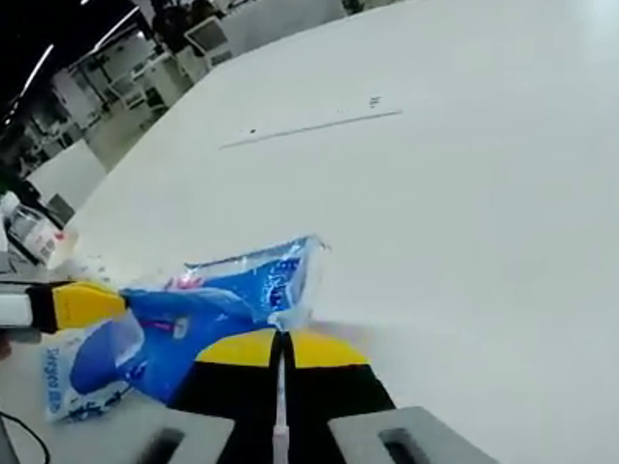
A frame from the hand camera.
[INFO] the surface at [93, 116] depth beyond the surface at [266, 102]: 144.2 inches
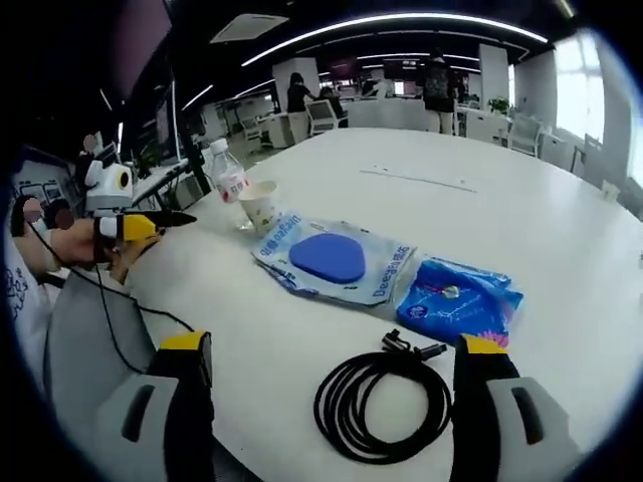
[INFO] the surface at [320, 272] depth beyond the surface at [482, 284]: 3.1 inches
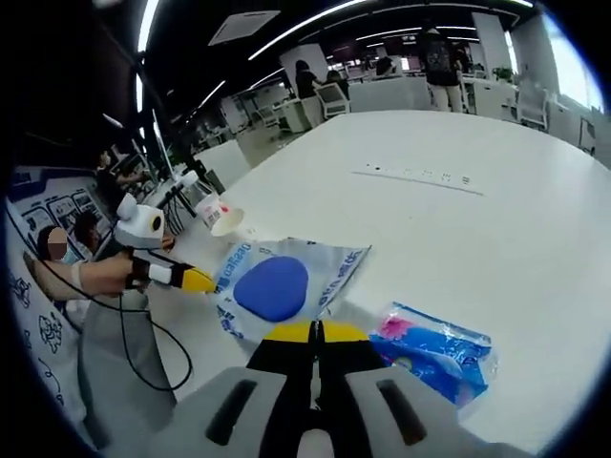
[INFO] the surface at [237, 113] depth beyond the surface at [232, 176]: 90.2 inches
